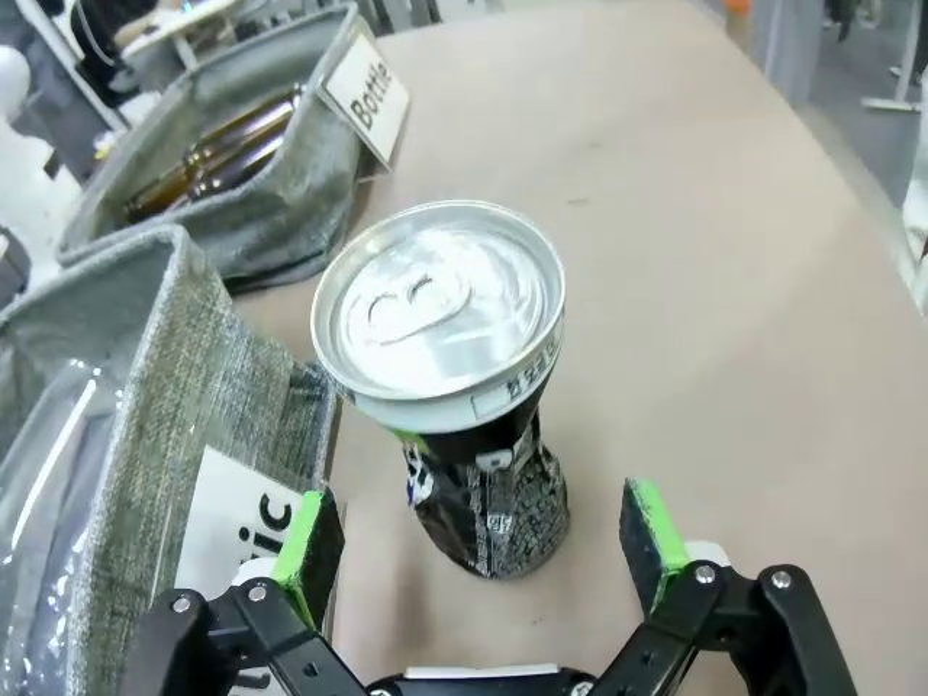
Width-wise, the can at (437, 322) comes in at 1.6 in.
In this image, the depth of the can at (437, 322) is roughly 4.1 in.
